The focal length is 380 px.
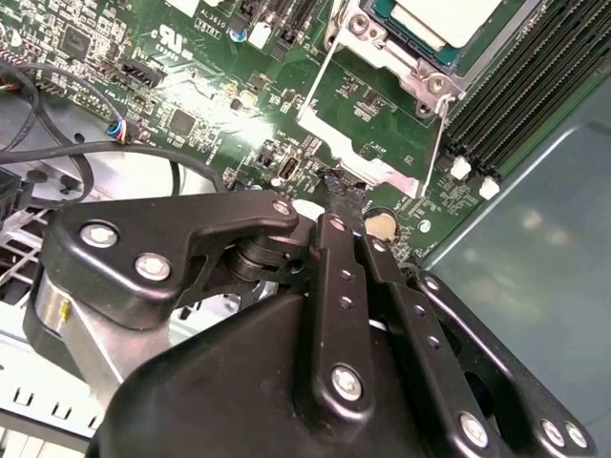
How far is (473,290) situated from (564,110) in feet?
0.332

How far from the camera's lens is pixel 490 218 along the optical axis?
20.7 centimetres

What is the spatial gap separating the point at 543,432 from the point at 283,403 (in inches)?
2.32

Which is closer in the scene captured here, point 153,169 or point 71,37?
point 71,37

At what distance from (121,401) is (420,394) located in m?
0.053

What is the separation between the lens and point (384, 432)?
2.57 inches

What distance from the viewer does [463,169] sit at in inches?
7.35

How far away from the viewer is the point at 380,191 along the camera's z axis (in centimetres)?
21.4

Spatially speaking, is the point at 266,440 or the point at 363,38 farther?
the point at 363,38

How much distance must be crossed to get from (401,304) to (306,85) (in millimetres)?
129

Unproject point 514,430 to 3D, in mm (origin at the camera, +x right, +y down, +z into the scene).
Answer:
(47, 46, 84)

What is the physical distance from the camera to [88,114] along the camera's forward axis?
207 millimetres

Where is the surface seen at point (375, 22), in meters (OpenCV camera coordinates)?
(0.032, -0.091, 0.168)

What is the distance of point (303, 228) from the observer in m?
0.126

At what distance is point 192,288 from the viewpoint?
9.7 centimetres

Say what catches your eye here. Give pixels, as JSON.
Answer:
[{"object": "cpu cover", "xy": [376, 175]}]

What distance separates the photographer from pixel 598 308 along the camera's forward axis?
136 mm

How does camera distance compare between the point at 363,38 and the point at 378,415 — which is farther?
the point at 363,38
